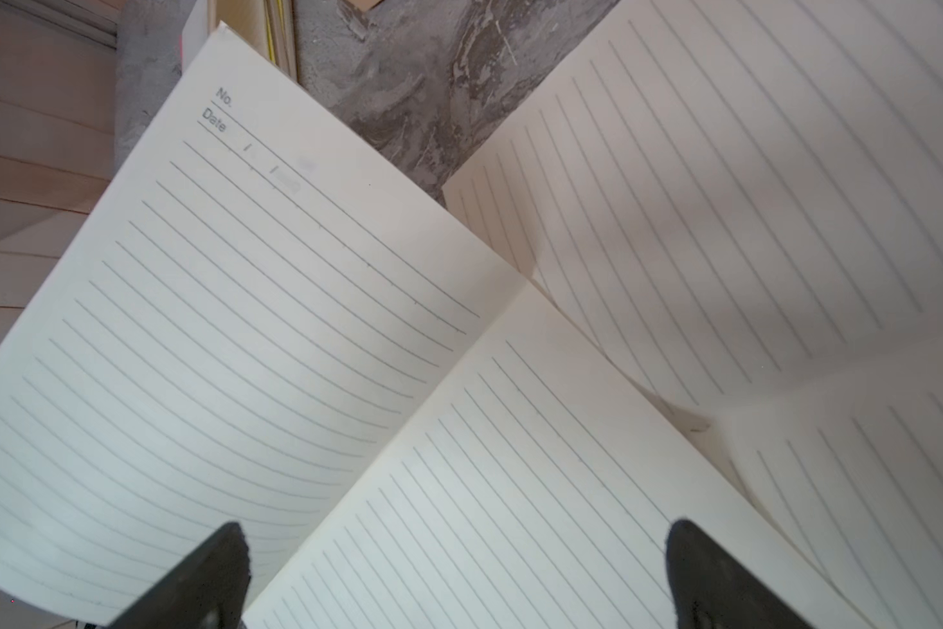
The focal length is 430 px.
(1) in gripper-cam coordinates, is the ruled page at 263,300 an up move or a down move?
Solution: I'd say up.
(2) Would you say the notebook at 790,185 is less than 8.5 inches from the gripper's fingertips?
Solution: Yes.
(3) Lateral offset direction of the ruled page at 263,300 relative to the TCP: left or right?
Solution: left
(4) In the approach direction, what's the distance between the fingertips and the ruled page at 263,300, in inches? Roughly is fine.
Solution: 3 inches or so.
